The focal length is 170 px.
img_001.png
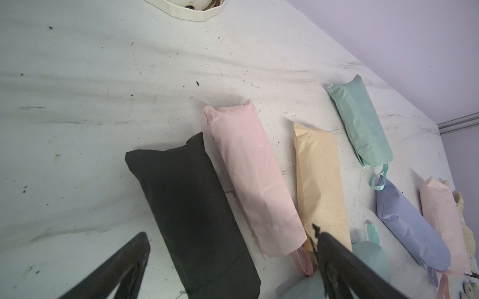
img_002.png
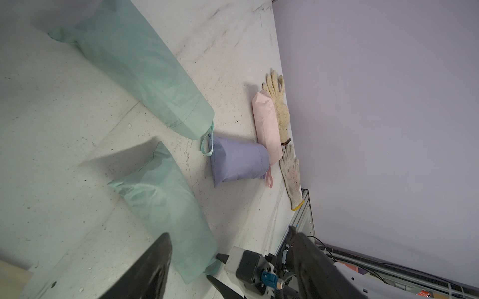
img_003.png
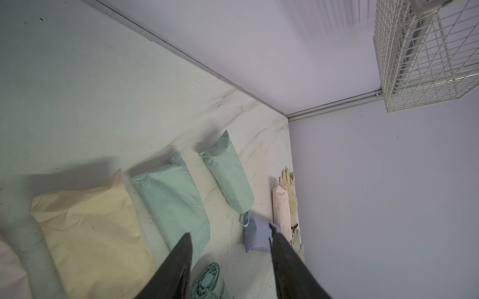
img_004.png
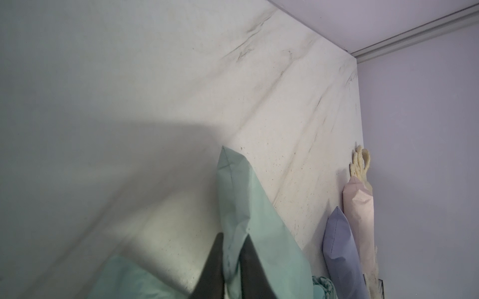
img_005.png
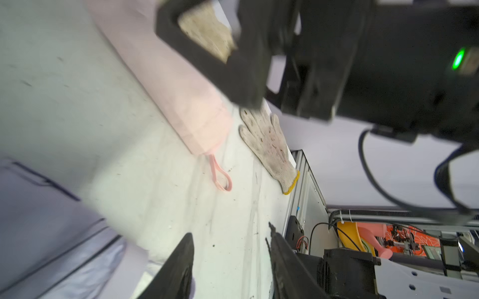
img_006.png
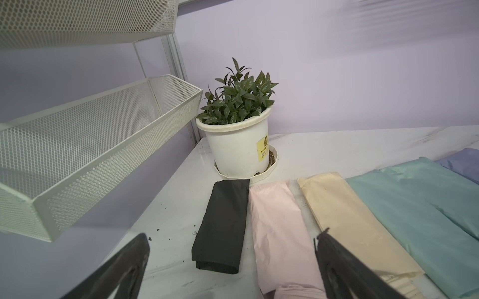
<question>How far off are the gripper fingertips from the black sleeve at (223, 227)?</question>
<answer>~0.191m</answer>
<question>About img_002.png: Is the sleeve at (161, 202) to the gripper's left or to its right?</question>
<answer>Left</answer>
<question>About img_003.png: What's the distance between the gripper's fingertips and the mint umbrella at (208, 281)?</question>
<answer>~0.274m</answer>
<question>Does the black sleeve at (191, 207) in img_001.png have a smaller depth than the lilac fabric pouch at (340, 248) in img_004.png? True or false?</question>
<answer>True</answer>
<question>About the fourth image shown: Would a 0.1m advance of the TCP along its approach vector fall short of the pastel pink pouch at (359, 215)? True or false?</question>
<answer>True</answer>
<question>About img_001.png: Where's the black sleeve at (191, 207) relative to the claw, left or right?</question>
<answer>Left</answer>
